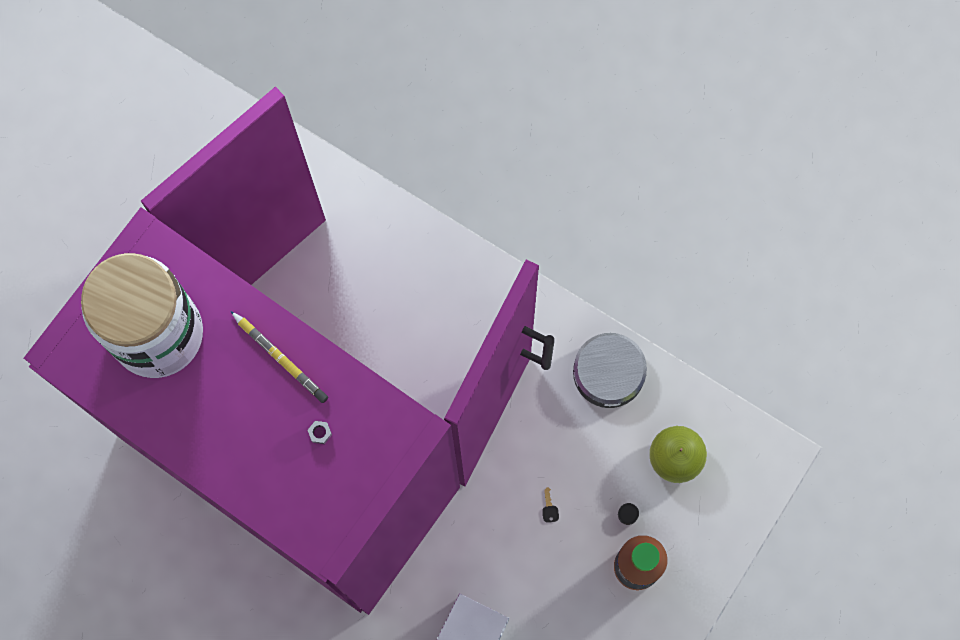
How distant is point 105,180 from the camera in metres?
2.266

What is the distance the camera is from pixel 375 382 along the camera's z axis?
1.749 meters

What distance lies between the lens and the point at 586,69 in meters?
3.248

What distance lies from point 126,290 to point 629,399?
74.2 centimetres

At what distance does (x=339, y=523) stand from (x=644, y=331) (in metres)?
1.492

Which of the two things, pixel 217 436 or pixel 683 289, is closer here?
pixel 217 436

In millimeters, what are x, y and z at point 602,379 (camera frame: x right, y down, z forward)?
(142, 69, 2172)

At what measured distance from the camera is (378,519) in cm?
172.1

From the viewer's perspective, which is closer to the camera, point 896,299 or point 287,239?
point 287,239

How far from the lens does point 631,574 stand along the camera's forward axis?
2059 millimetres

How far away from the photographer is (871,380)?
3125mm

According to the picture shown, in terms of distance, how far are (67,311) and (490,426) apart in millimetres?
549

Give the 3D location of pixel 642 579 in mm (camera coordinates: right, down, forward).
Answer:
(179, 286, 2059)

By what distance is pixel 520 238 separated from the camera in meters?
3.183

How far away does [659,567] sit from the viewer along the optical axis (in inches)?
80.94

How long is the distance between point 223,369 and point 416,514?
30.3 cm

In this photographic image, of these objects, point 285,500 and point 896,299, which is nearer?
point 285,500
